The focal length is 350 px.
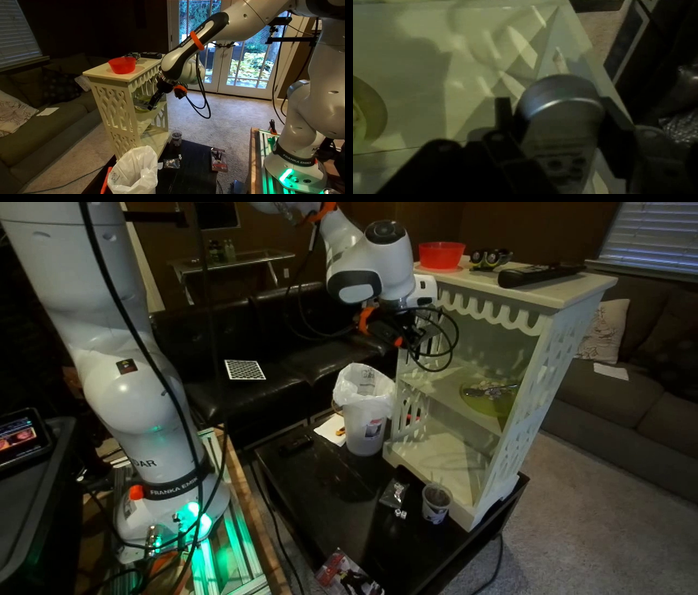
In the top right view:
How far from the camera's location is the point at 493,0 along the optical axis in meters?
0.303

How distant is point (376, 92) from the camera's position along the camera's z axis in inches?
13.38

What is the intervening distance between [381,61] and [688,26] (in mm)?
1098

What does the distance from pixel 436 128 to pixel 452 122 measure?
0.069ft

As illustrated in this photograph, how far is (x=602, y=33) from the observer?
153.4 centimetres

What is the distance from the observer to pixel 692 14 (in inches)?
45.12

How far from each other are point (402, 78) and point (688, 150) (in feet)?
0.892

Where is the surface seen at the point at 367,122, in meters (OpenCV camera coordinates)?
(-0.173, 0.028, 0.370)

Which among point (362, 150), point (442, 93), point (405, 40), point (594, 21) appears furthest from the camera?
point (594, 21)

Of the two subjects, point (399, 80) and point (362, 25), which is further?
point (399, 80)

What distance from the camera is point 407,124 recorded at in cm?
40.0

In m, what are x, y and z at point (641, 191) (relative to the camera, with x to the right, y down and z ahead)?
(0.035, 0.028, 0.111)

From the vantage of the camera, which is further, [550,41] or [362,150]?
[362,150]

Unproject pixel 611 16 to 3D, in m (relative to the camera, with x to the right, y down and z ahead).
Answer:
(0.351, -0.334, 1.465)

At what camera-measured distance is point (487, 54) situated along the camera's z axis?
341mm

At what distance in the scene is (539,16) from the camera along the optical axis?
1.051ft

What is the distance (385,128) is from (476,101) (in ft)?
0.363

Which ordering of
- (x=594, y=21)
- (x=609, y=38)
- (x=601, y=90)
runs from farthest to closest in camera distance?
(x=609, y=38) > (x=594, y=21) > (x=601, y=90)

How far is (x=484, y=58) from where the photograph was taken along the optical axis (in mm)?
344

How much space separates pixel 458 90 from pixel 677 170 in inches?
11.59

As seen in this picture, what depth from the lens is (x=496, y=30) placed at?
0.318 meters

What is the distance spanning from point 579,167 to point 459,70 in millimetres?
207
